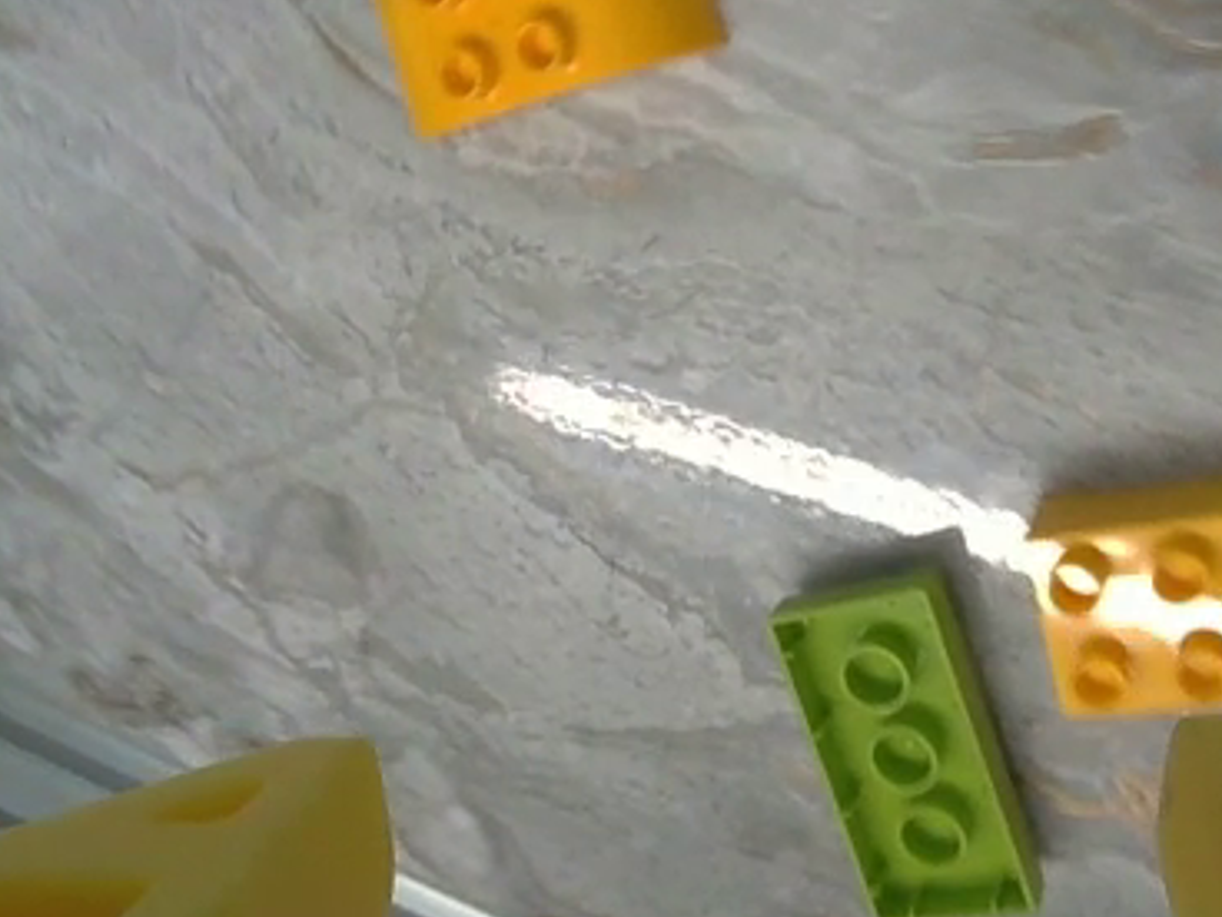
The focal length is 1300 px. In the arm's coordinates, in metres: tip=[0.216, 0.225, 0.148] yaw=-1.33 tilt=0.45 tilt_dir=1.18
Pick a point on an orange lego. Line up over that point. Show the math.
Orange lego: pixel (1203, 599)
Spot straight below the gripper: (1062, 366)
Error right in the image ≈ 0.025 m
Error up in the image ≈ -0.031 m
Image right, in the arm's axes = (cos(yaw), sin(yaw)) = (cos(-1.33), sin(-1.33)) = (0.238, -0.971)
Image up, in the arm's axes = (-sin(yaw), cos(yaw)) = (0.971, 0.238)
Move = error right × image right + error up × image up = 0.025 × (0.238, -0.971) + (-0.031) × (0.971, 0.238) = (-0.024, -0.032) m
Target = tip + move = (0.216, 0.225) + (-0.024, -0.032) = (0.192, 0.193) m
Distance to move = √((-0.024)² + (-0.032)²) = 0.040 m
Lined up to begin with (within 0.02 m)? 0.040 ≥ 0.02, so no
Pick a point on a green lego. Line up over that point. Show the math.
Green lego: pixel (901, 745)
Spot straight below the gripper: (1062, 366)
Error right in the image ≈ -0.026 m
Error up in the image ≈ -0.072 m
Image right, in the arm's axes = (cos(yaw), sin(yaw)) = (cos(-1.33), sin(-1.33)) = (0.238, -0.971)
Image up, in the arm's axes = (-sin(yaw), cos(yaw)) = (0.971, 0.238)
Move = error right × image right + error up × image up = -0.026 × (0.238, -0.971) + (-0.072) × (0.971, 0.238) = (-0.076, 0.008) m
Target = tip + move = (0.216, 0.225) + (-0.076, 0.008) = (0.140, 0.233) m
Distance to move = √((-0.076)² + 0.008²) = 0.076 m
Lined up to begin with (within 0.02 m)? 0.076 ≥ 0.02, so no
